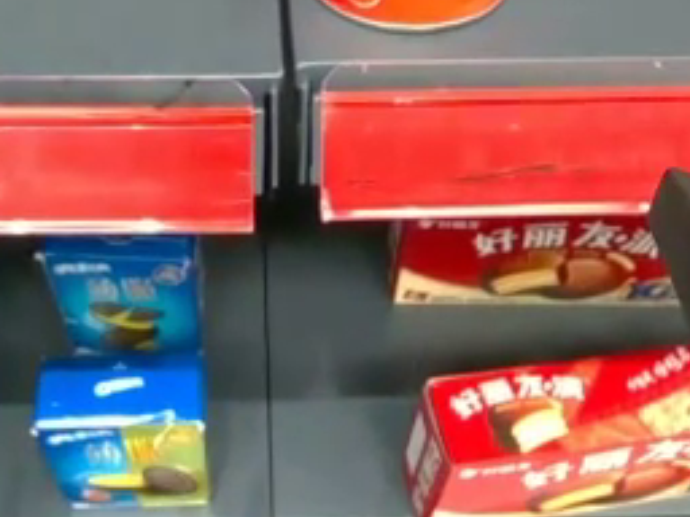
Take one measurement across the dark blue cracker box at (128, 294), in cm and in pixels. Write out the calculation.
Actual span ≈ 9.6 cm
Edge pixels: (56, 296), (198, 293)
Span in the image = sqrt((198 - 56)^2 + (296 - 293)^2) = 142 px
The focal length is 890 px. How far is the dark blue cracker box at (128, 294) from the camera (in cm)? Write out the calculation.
Distance from the camera = focal length * actual span / span in the image = 890 * 9.6 / 142 = 60.2 cm
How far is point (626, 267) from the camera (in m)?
0.662
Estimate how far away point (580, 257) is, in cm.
65.7
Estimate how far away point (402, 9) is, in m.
0.265
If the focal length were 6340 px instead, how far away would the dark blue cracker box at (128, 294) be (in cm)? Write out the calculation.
Distance from the camera = focal length * actual span / span in the image = 6340 * 9.6 / 142 = 428.6 cm
